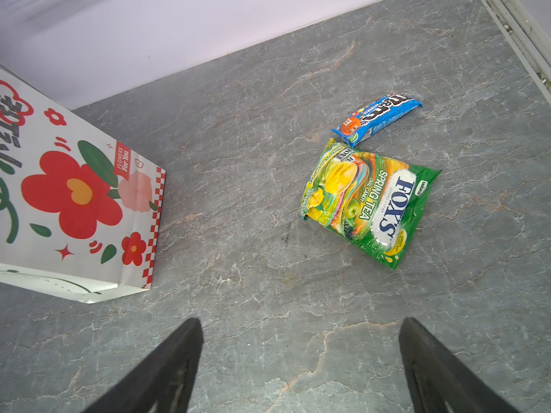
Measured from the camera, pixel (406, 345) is 8.4 cm away.
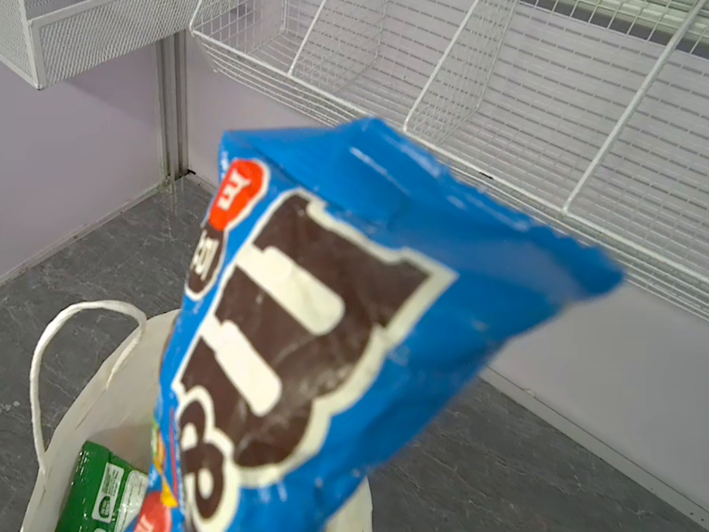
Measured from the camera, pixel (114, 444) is 30.0 cm away.
